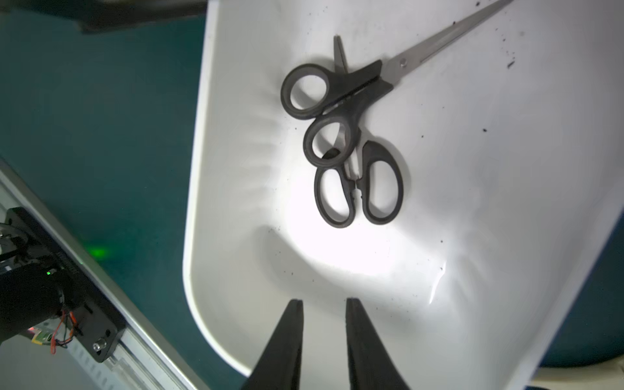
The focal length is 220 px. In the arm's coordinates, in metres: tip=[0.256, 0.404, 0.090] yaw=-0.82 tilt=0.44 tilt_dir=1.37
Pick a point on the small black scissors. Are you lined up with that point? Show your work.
Small black scissors: pixel (354, 90)
Going straight down, the gripper lands at: (339, 255)
Gap right in the picture ≈ 0.010 m
Gap up in the picture ≈ 0.106 m
Picture right, in the arm's axes = (cos(yaw), sin(yaw)) = (cos(-0.82), sin(-0.82)) = (0.682, -0.731)
Picture up, in the arm's axes = (-sin(yaw), cos(yaw)) = (0.731, 0.682)
Move = gap right * picture right + gap up * picture up = 0.010 * (0.682, -0.731) + 0.106 * (0.731, 0.682) = (0.084, 0.065) m
New position = tip + move = (0.256, 0.404) + (0.084, 0.065) = (0.340, 0.469) m
Distance to move = sqrt(0.084^2 + 0.065^2) = 0.106 m
Lined up (within 0.02 m)? 0.106 >= 0.02, so no
